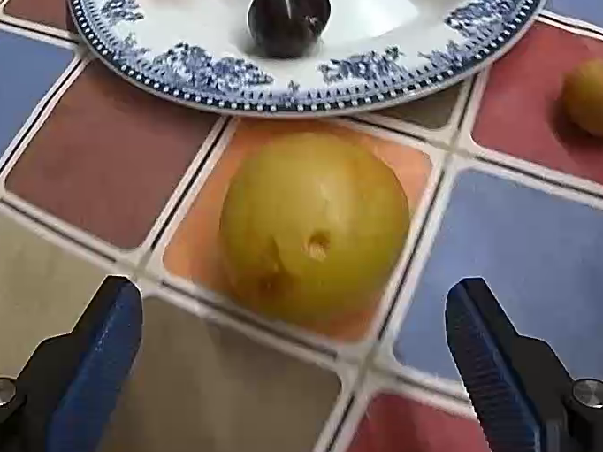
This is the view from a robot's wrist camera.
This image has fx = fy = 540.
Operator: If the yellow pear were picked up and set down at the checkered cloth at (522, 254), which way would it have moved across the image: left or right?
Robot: right
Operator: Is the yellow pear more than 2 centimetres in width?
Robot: yes
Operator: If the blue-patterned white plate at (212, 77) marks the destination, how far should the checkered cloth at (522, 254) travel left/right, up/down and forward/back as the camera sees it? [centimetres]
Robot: left by 9.7 centimetres, up by 5.6 centimetres, forward by 3.2 centimetres
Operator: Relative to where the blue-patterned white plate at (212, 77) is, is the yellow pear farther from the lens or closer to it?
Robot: closer
